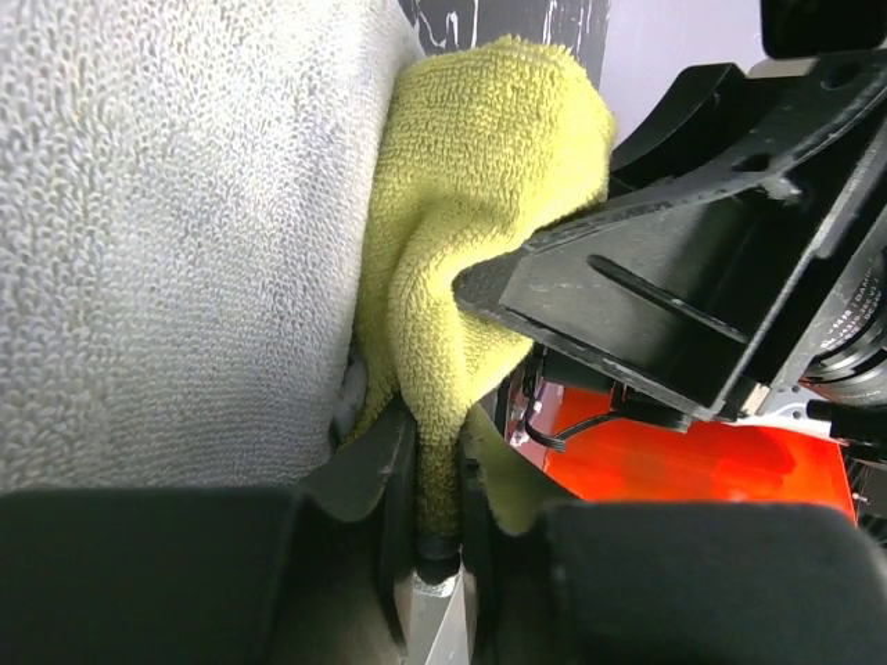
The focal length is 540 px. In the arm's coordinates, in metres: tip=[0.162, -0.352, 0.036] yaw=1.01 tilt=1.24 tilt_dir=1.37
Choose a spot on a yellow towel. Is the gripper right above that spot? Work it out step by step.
Yellow towel: pixel (496, 139)
Going straight down, the gripper lands at: (371, 391)
Gap right in the picture ≈ 0.011 m
Gap up in the picture ≈ 0.069 m
Picture right, in the arm's axes = (cos(yaw), sin(yaw)) = (cos(1.01), sin(1.01)) = (0.532, 0.847)
Picture up, in the arm's axes = (-sin(yaw), cos(yaw)) = (-0.847, 0.532)
Move = gap right · picture right + gap up · picture up = 0.011 · (0.532, 0.847) + 0.069 · (-0.847, 0.532) = (-0.053, 0.046) m
New position = tip + move = (0.162, -0.352) + (-0.053, 0.046) = (0.109, -0.306) m
Length of the move = √((-0.053)² + 0.046²) = 0.070 m
Lined up (within 0.02 m)? 0.070 ≥ 0.02, so no
